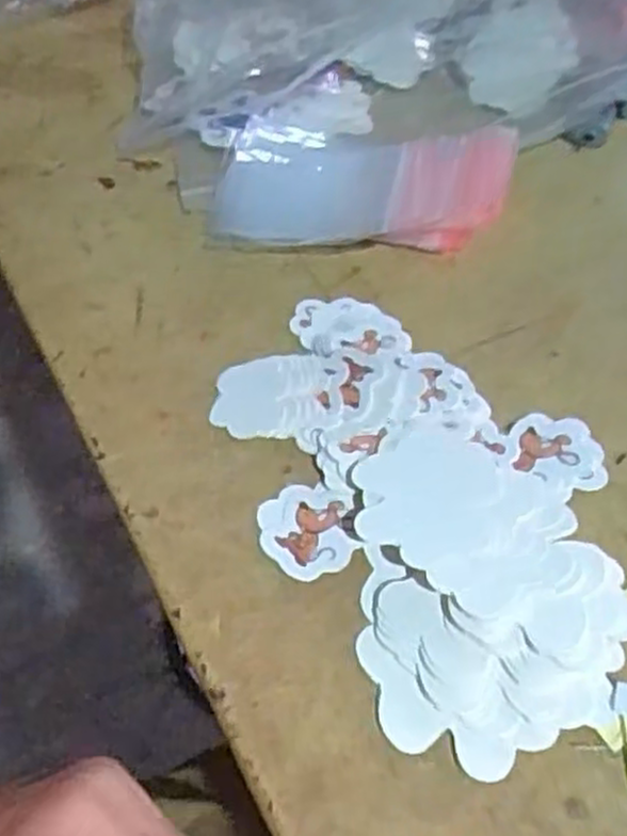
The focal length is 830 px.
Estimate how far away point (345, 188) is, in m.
0.419
